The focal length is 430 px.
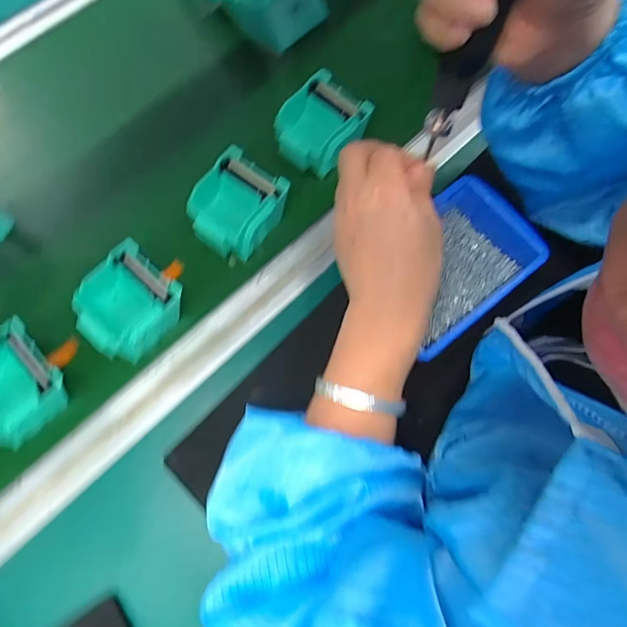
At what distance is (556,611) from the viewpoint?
12.5cm

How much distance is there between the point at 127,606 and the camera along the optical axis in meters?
0.334

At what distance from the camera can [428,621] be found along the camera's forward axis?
0.163m

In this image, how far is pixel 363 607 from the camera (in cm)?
18.4

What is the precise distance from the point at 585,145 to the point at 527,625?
0.282m

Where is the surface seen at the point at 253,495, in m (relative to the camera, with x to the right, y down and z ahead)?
(-0.036, 0.109, 0.258)

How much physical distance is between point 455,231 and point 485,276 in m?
0.051

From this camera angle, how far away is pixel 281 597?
0.788 feet

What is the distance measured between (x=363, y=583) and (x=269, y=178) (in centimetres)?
33.0

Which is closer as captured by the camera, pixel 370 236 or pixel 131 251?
pixel 370 236

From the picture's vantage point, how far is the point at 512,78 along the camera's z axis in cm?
28.0

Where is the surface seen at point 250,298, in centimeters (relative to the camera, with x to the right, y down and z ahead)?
(-5.9, -1.4, 40.1)

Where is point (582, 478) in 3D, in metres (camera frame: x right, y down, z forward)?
(0.094, 0.058, 0.151)

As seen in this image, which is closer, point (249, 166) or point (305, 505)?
point (305, 505)

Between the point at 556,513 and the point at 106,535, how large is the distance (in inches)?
13.41

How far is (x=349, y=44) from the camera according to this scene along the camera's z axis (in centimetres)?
51.2

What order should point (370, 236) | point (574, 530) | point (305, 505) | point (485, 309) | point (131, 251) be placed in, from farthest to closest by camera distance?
point (131, 251)
point (485, 309)
point (370, 236)
point (305, 505)
point (574, 530)

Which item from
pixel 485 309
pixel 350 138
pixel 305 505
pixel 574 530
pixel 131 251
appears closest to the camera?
pixel 574 530

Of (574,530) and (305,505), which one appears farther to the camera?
(305,505)

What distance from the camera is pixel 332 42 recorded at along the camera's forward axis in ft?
1.645

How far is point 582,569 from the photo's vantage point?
0.431 feet

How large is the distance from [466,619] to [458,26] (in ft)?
0.897

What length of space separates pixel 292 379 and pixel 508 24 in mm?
308
